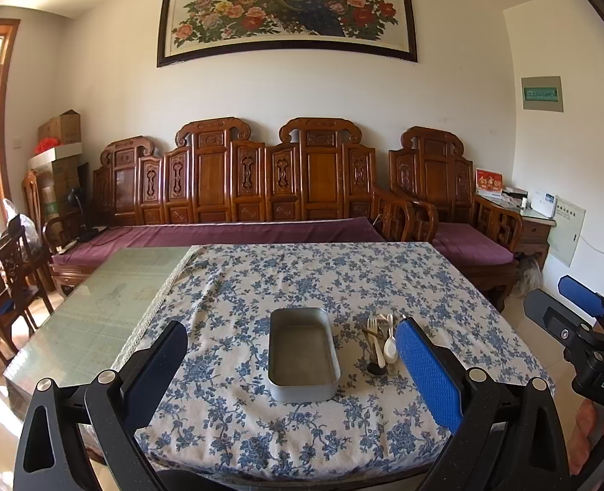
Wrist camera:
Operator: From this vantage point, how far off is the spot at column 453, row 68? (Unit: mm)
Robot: 1342
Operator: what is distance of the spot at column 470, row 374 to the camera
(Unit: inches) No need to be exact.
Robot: 3
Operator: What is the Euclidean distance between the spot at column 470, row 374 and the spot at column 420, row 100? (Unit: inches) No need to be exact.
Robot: 76
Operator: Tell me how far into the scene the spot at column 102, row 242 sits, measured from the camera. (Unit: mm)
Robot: 1280
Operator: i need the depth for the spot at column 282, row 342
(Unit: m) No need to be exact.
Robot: 0.53
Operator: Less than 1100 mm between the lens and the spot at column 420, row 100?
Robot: No
